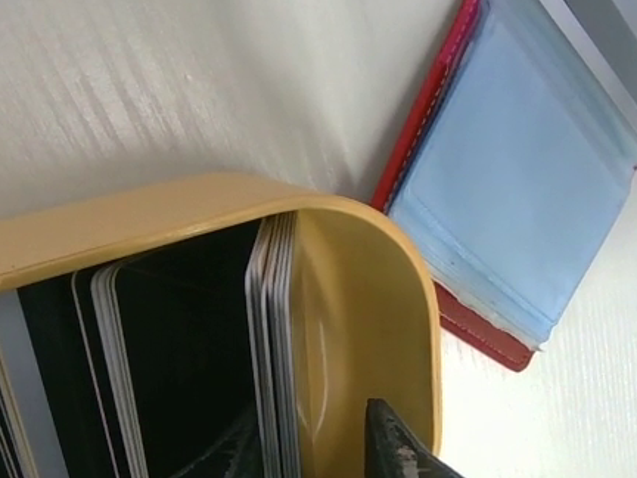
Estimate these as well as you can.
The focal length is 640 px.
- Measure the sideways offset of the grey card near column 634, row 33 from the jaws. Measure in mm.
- right: 99 mm
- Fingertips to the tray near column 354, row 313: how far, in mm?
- ~25 mm
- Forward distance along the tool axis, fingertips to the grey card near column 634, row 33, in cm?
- ~11.5 cm
